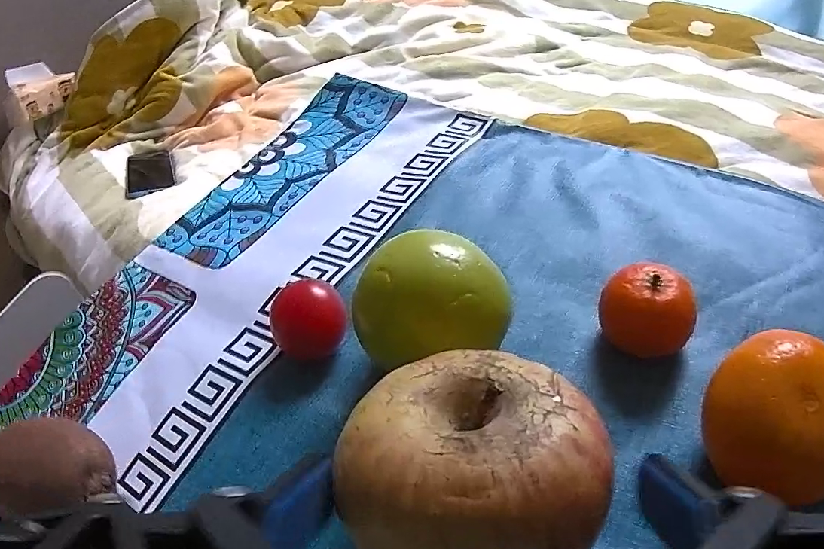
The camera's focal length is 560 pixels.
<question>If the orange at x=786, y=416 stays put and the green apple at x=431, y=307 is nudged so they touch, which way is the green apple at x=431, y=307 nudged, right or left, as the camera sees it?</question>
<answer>Right</answer>
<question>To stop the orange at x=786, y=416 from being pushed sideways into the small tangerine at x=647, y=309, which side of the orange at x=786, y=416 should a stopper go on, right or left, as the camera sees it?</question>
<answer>Left</answer>
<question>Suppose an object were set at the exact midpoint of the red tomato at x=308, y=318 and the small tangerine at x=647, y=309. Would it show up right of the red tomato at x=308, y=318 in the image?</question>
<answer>Yes</answer>
